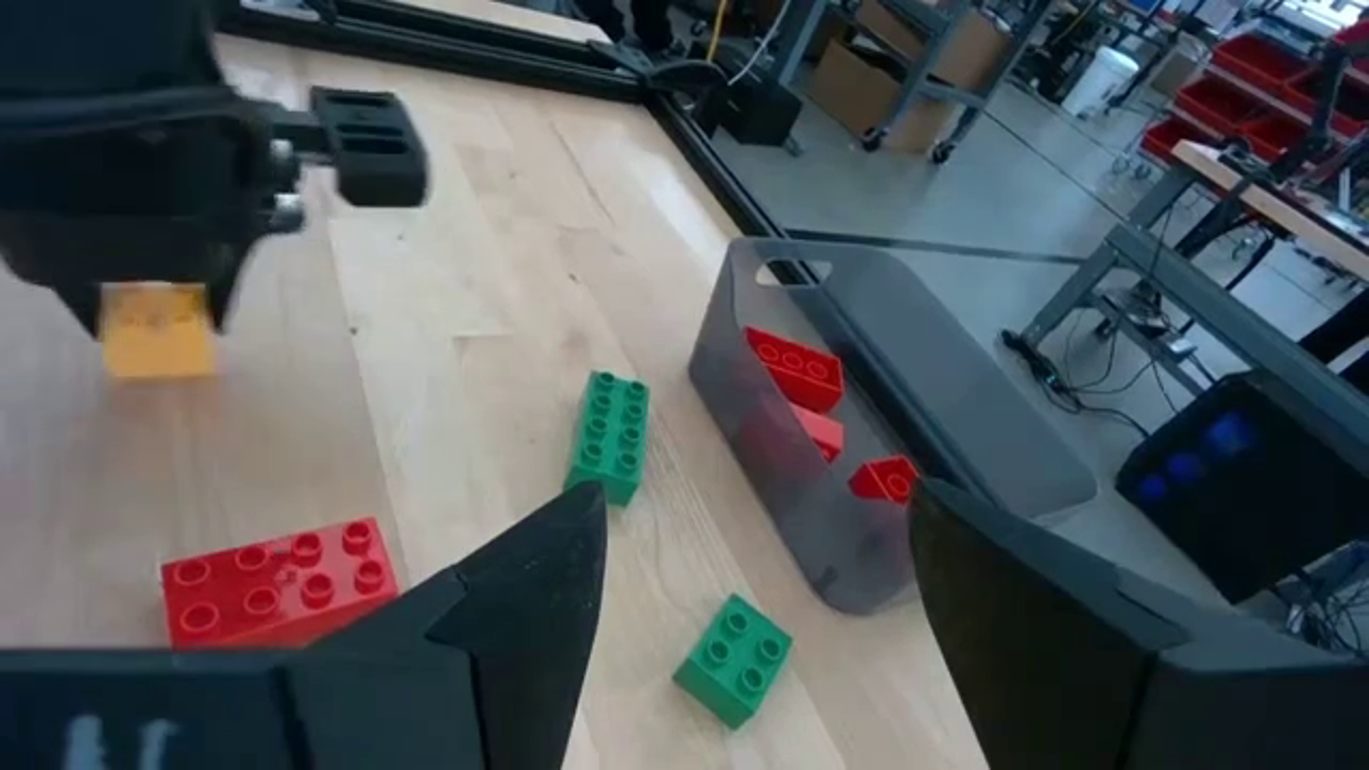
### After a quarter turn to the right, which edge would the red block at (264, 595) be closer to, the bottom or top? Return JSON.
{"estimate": "top"}

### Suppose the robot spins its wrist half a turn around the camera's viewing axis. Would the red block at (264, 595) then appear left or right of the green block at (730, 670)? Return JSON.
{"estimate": "right"}

